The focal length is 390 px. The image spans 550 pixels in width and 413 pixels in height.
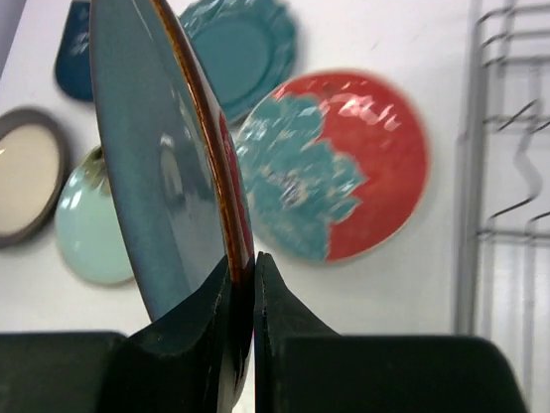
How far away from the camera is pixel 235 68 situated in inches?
19.71

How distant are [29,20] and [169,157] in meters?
0.68

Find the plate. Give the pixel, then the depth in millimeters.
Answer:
[167, 170], 219 millimeters

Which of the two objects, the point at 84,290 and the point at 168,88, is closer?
the point at 168,88

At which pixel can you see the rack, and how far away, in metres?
(528,150), 0.374 metres

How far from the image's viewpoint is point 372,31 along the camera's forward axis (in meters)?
0.46

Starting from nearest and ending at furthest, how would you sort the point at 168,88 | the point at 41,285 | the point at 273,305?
the point at 273,305
the point at 168,88
the point at 41,285

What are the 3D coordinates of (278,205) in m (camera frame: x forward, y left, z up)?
(0.430, -0.003, 0.002)

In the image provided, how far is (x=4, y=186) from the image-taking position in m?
0.58

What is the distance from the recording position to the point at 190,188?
20.6cm

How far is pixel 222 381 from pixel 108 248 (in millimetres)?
453

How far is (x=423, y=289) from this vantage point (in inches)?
14.66

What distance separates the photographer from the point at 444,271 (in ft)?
1.22

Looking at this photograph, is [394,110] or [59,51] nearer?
[394,110]

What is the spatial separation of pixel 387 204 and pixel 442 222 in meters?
0.05

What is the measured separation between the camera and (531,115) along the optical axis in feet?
1.25

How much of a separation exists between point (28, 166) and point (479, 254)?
1.999 feet

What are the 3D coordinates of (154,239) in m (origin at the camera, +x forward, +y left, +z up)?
(0.244, 0.076, -0.021)

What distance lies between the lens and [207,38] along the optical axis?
52.8 centimetres
